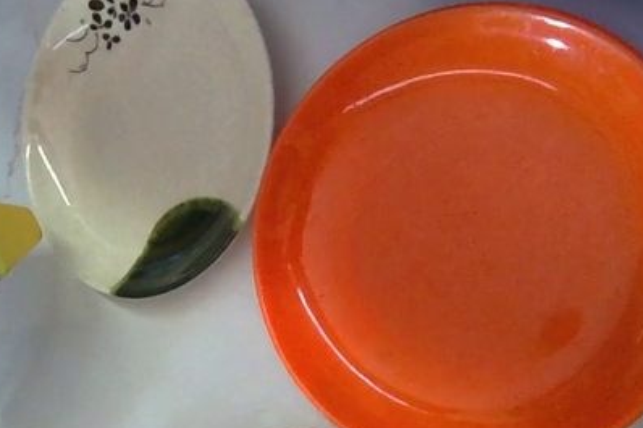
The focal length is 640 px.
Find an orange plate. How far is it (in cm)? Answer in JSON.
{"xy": [488, 236], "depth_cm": 20.7}
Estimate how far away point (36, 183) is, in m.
0.32
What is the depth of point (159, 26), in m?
0.28
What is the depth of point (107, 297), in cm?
31.8
